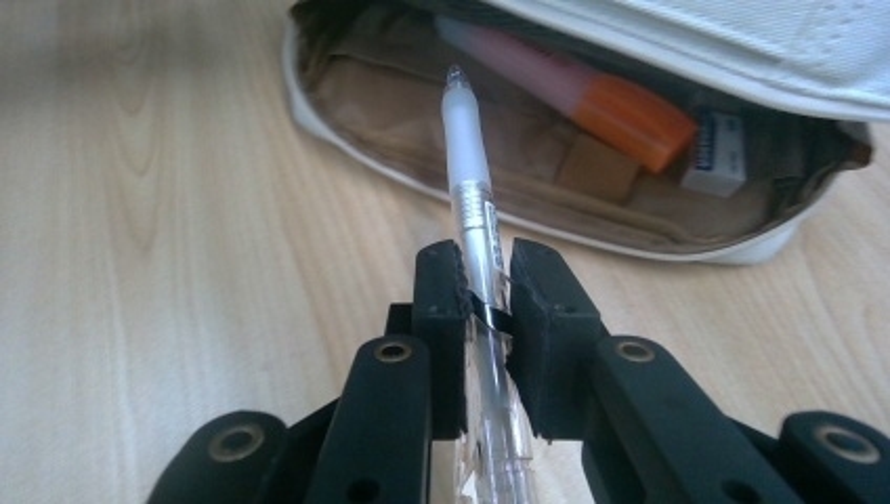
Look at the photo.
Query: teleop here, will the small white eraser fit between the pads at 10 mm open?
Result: no
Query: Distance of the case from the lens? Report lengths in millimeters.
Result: 184 mm
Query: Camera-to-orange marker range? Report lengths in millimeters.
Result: 169 mm
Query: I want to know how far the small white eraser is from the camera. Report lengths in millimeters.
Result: 170 mm
